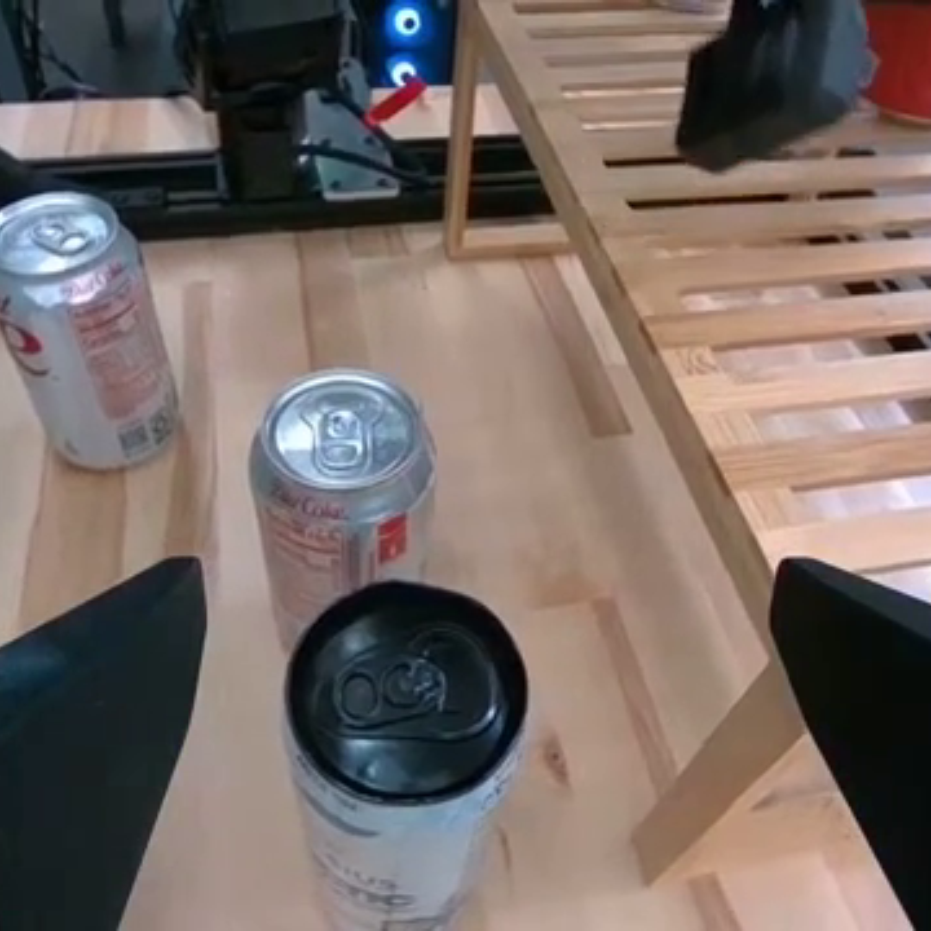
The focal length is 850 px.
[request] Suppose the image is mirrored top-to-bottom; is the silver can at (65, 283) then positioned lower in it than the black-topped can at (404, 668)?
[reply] Yes
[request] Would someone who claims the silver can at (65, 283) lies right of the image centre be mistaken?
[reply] Yes
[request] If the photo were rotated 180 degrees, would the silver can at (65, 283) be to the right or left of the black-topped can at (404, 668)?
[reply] Right
